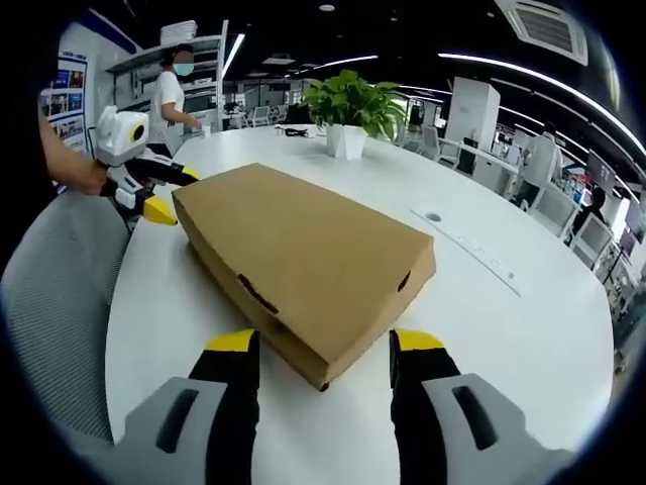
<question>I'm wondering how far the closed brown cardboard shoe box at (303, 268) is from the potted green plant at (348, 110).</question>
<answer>64.5 cm</answer>
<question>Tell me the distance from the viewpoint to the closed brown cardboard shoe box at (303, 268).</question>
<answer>13.9 cm</answer>
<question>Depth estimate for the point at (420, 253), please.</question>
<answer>16.0 cm</answer>
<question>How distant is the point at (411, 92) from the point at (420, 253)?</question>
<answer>711.4 cm</answer>
